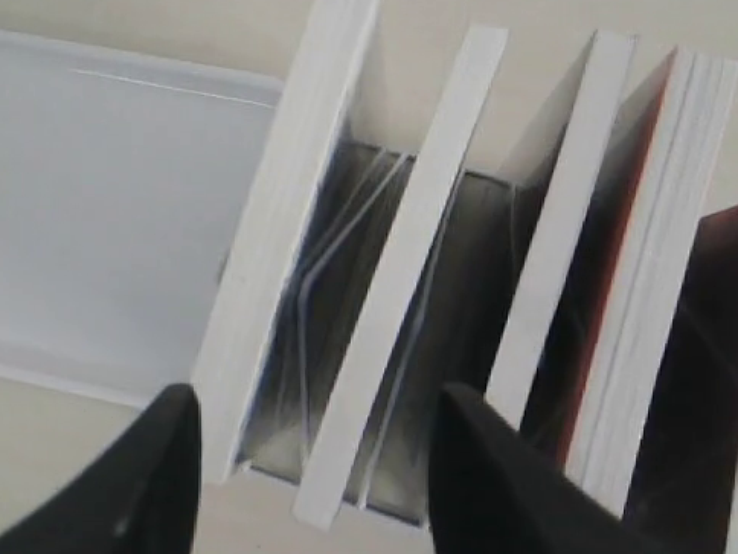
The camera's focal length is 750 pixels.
**Give the depth of the point at column 398, row 275 relative to the camera. (Unit: centimeters)**
21.1

**Q: distance between the point at column 706, row 45 and the point at column 241, row 145 (centimeters)?**
26.1

**Estimate the camera's range to the point at column 34, row 80. (Unit: centimeters)**
43.9

**Please compute the straight-line distance between the point at column 398, row 275 and the point at column 558, row 29. (Unit: centimeters)**
27.1

**Please give distance of the point at column 221, row 244 from the point at column 34, row 80. (Unit: centimeters)**
15.6

**What's the z-distance of the point at column 241, row 145 from the camera (centimeters)?**
42.7

**At what distance from the camera does the point at column 221, row 244 appear (centimeters)?**
42.2

**Is the point at column 706, row 45 at a shallower depth than the point at column 584, row 199? Return a boolean.**
False

